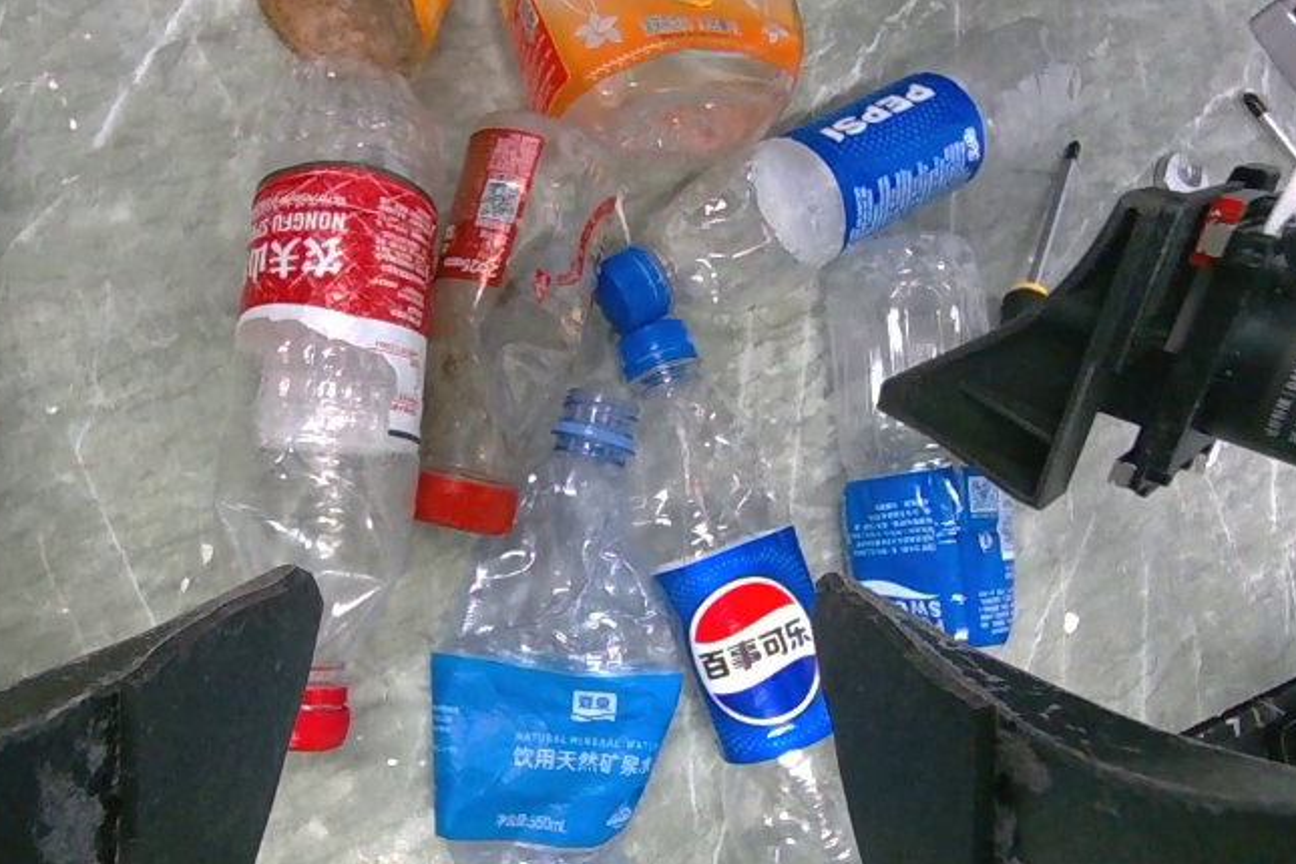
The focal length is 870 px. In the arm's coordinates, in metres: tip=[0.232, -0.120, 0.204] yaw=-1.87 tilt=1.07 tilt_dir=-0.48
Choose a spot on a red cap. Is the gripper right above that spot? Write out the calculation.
Red cap: pixel (465, 505)
Spot straight below the gripper: (424, 603)
Error right in the picture: about 0.009 m
Error up in the picture: about 0.033 m
Picture right, in the arm's axes = (cos(yaw), sin(yaw)) = (cos(-1.87), sin(-1.87)) = (-0.295, -0.956)
Picture up, in the arm's axes = (-sin(yaw), cos(yaw)) = (0.956, -0.295)
Move = error right * picture right + error up * picture up = 0.009 * (-0.295, -0.956) + 0.033 * (0.956, -0.295) = (0.029, -0.018) m
Target = tip + move = (0.232, -0.120) + (0.029, -0.018) = (0.261, -0.138) m
Distance to move = sqrt(0.029^2 + (-0.018)^2) = 0.034 m
Lined up (within 0.02 m)? 0.034 >= 0.02, so no
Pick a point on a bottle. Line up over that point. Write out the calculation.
Bottle: pixel (559, 662)
Spot straight below the gripper: (424, 603)
Error right in the picture: about 0.044 m
Error up in the picture: about -0.020 m
Picture right, in the arm's axes = (cos(yaw), sin(yaw)) = (cos(-1.87), sin(-1.87)) = (-0.295, -0.956)
Picture up, in the arm's axes = (-sin(yaw), cos(yaw)) = (0.956, -0.295)
Move = error right * picture right + error up * picture up = 0.044 * (-0.295, -0.956) + (-0.020) * (0.956, -0.295) = (-0.032, -0.036) m
Target = tip + move = (0.232, -0.120) + (-0.032, -0.036) = (0.200, -0.156) m
Distance to move = sqrt((-0.032)^2 + (-0.036)^2) = 0.048 m
Lined up before the move (within 0.02 m)? 0.048 >= 0.02, so no
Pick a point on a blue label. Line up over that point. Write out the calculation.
Blue label: pixel (744, 595)
Spot straight below the gripper: (424, 603)
Error right in the picture: about 0.109 m
Error up in the picture: about 0.003 m
Picture right, in the arm's axes = (cos(yaw), sin(yaw)) = (cos(-1.87), sin(-1.87)) = (-0.295, -0.956)
Picture up, in the arm's axes = (-sin(yaw), cos(yaw)) = (0.956, -0.295)
Move = error right * picture right + error up * picture up = 0.109 * (-0.295, -0.956) + 0.003 * (0.956, -0.295) = (-0.029, -0.105) m
Target = tip + move = (0.232, -0.120) + (-0.029, -0.105) = (0.203, -0.225) m
Distance to move = sqrt((-0.029)^2 + (-0.105)^2) = 0.109 m
Lined up before the move (within 0.02 m)? 0.109 >= 0.02, so no
